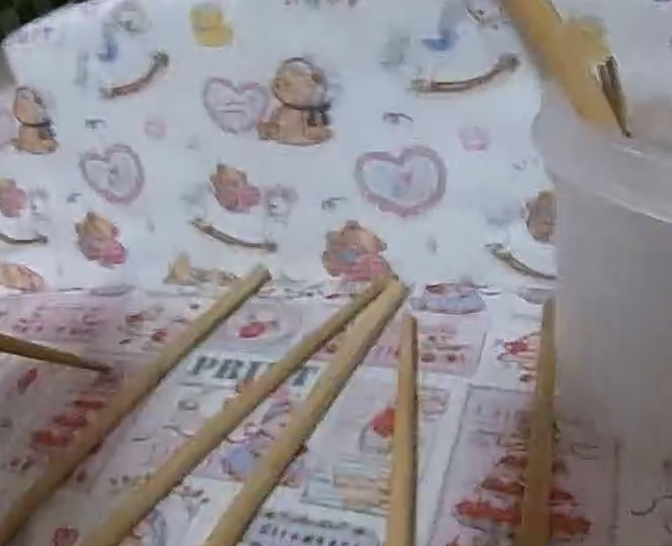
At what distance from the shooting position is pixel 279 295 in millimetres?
276

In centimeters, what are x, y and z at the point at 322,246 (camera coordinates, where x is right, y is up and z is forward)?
(-0.6, 1.2, 27.1)

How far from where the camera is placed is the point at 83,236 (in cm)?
30.0

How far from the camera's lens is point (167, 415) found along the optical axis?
22.4 centimetres

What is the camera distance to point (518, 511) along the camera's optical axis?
6.44 inches

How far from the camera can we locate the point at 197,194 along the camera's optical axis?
27.0 centimetres

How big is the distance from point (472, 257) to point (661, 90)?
105 millimetres

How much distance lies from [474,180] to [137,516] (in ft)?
0.56

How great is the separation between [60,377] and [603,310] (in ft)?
0.73

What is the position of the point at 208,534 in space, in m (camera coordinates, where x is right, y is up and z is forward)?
(-0.041, -0.078, 0.175)

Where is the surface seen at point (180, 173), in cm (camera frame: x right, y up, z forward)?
(-6.7, 4.6, 26.5)

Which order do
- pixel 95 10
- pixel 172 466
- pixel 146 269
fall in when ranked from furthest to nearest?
pixel 146 269
pixel 95 10
pixel 172 466

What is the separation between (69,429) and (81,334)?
0.07 m

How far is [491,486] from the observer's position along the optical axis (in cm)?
17.3

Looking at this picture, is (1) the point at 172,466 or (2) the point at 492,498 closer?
(2) the point at 492,498

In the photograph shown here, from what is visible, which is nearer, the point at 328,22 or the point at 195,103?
the point at 328,22

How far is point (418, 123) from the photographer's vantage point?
22.7cm

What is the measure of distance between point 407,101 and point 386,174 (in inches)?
1.29

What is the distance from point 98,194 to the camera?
0.28 meters

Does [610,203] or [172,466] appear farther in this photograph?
[172,466]

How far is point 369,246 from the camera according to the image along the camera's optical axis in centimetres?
26.5

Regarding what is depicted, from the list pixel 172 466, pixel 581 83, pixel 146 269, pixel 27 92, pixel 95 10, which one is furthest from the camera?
pixel 146 269

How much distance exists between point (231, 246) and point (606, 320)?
0.573ft
